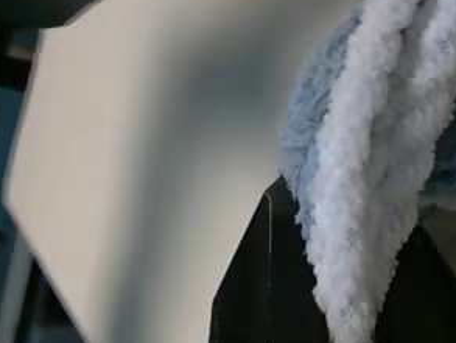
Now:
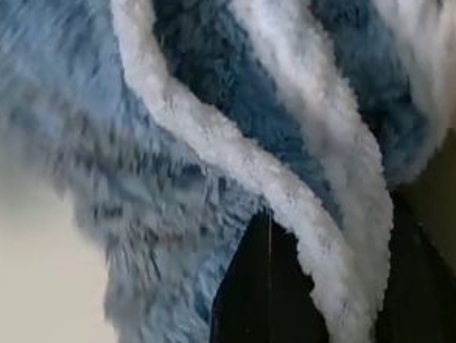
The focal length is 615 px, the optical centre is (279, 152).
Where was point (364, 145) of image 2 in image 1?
moved
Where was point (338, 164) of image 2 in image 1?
moved
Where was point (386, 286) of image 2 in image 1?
on the gripper
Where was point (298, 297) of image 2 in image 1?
on the gripper
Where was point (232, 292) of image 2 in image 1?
on the gripper
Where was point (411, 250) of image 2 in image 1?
on the gripper
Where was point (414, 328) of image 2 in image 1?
on the gripper
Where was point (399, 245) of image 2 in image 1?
on the gripper
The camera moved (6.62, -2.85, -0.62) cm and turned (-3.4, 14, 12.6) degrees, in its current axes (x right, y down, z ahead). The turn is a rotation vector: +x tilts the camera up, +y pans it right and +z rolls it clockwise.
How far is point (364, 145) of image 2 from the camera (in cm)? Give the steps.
Same point in image 1: it moved, so can't triangulate
Depth ≈ 9.7 cm
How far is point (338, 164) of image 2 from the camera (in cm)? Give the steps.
Same point in image 1: it moved, so can't triangulate
Depth ≈ 9.6 cm
